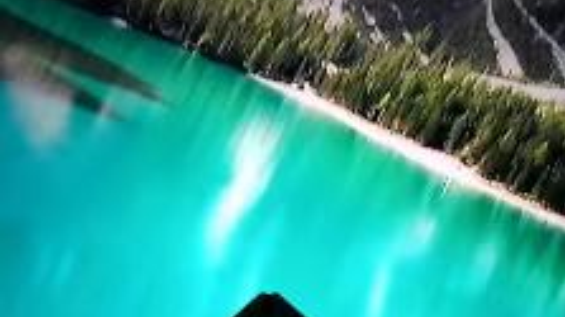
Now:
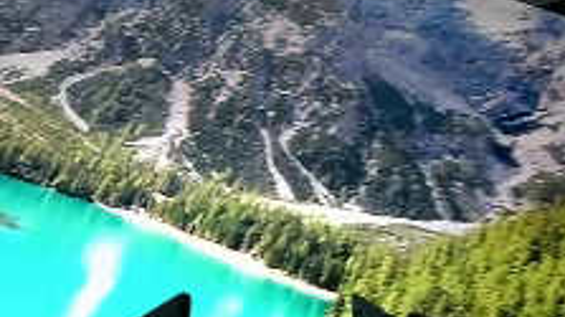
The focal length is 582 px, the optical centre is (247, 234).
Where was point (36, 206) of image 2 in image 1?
[176, 73]
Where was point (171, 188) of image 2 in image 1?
[346, 55]
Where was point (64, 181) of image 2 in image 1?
[210, 41]
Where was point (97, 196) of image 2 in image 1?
[250, 63]
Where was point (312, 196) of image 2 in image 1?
[553, 74]
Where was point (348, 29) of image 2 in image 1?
out of view
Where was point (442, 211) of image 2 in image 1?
out of view
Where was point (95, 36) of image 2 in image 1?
out of view
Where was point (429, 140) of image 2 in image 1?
out of view
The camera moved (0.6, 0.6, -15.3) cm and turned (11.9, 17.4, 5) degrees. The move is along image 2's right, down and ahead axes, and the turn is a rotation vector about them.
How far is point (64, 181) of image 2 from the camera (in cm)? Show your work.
Match in image 1: (210, 41)
Lens distortion: small
Corrected for the turn = (210, 41) rotated by (-11.9, -17.4, -5) degrees = (17, 172)
Disparity in x = 17 − 64 = -47 px
Pixels from centre = 17 − 247 = -230 px
Depth = (focal length × move right − pixels from centre × move ahead) ÷ disparity = (582 × 0.6 − (-230) × (-15.3)) ÷ (-47) = (349.2 − 3519) ÷ (-47) = -3169.8 ÷ (-47) = 67.4 cm
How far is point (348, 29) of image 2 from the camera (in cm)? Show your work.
Match in image 1: out of view, so can't triangulate
Estimated depth ≈ 79.7 cm
